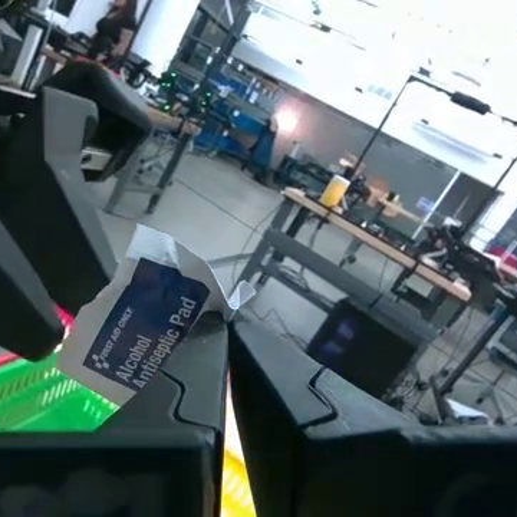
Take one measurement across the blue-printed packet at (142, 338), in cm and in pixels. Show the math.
True size: about 4.3 cm
Endpoints: (103, 396), (198, 257)
Apparent size = sqrt((198 - 103)^2 + (396 - 257)^2) = 168 px
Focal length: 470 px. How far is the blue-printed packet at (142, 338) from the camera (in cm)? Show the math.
Depth = focal length * true size / apparent size = 470 * 4.3 / 168 = 12.0 cm
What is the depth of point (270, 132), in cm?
494.6
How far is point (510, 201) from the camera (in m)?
3.952
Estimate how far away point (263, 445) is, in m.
0.077
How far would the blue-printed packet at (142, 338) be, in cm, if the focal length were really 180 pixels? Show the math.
Depth = focal length * true size / apparent size = 180 * 4.3 / 168 = 4.6 cm
